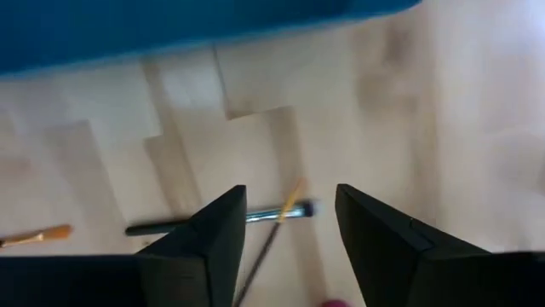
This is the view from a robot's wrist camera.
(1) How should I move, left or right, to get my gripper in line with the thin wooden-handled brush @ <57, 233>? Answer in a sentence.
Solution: Relative to my fingers, the thin wooden-handled brush @ <57, 233> is on my left.
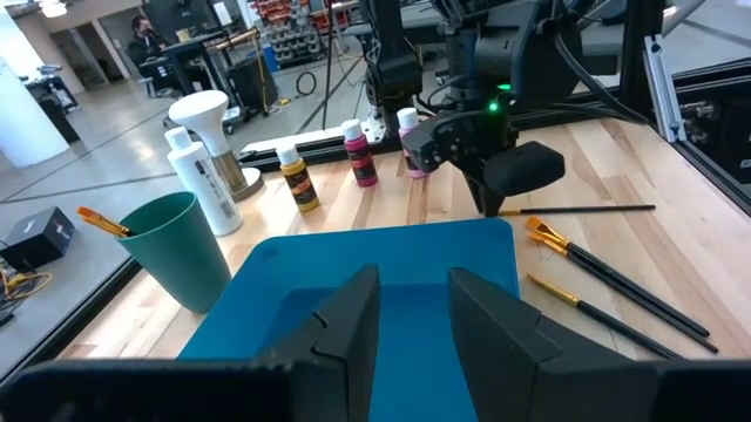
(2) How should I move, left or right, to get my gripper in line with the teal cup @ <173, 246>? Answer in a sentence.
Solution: Relative to my fingers, the teal cup @ <173, 246> is on my left.
